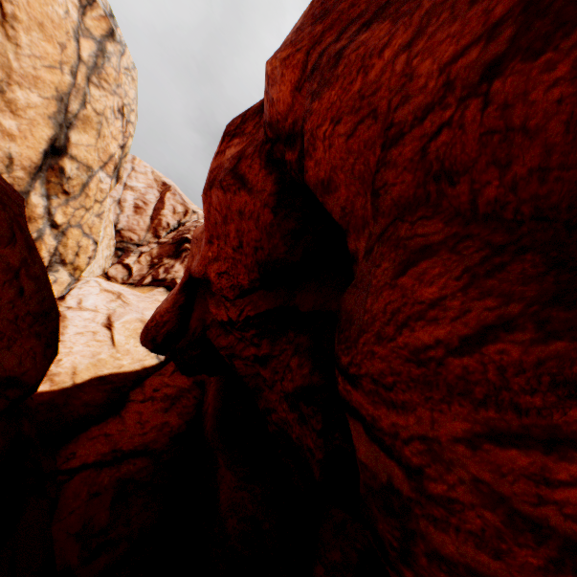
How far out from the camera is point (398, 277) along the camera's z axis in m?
2.39

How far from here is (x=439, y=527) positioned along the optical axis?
1.99 metres

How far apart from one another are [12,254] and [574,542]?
15.8ft

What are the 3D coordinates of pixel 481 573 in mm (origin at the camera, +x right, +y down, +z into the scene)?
(1126, 1661, 1748)

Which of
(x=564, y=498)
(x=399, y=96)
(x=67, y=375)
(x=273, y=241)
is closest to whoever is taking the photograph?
(x=564, y=498)

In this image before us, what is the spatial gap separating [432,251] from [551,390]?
106cm

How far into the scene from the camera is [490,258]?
1911mm

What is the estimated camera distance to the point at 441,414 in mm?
2071

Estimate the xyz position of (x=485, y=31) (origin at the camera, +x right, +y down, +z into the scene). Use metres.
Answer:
(1.10, -1.44, 1.72)

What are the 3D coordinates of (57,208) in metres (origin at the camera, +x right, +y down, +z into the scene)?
(-12.33, -4.28, 16.59)

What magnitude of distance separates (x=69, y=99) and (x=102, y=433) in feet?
54.3

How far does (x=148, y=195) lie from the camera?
122ft

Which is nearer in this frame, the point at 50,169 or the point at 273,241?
the point at 273,241

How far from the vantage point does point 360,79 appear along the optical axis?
8.59 ft

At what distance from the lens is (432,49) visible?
81.5 inches

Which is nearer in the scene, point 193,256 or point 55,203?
point 193,256

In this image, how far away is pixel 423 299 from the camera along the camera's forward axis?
84.3 inches

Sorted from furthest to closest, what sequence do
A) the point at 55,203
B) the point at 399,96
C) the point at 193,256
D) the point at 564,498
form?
the point at 55,203
the point at 193,256
the point at 399,96
the point at 564,498

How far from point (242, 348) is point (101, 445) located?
11.6 m

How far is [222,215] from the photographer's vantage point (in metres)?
5.83

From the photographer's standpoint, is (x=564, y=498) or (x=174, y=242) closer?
(x=564, y=498)

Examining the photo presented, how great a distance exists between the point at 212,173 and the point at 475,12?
15.8ft

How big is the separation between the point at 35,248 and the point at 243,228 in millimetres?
2863
